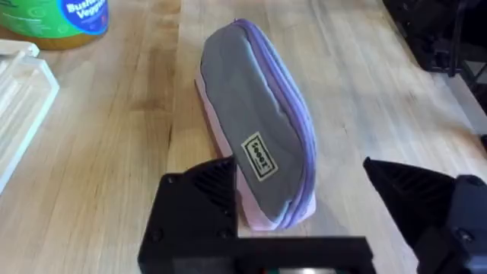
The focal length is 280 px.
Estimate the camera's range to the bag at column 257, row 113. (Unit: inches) around 9.0 inches
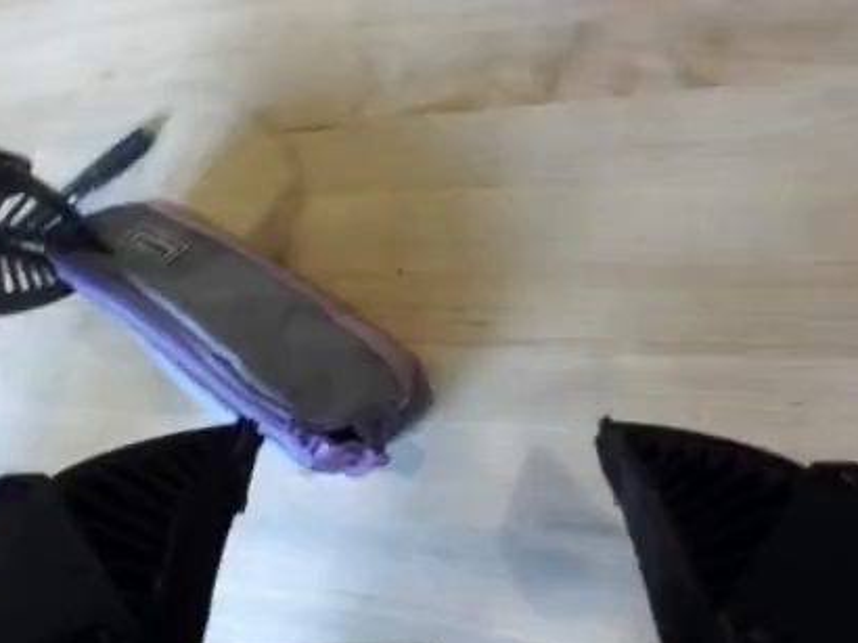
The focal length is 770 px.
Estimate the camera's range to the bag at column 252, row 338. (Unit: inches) around 14.3 inches
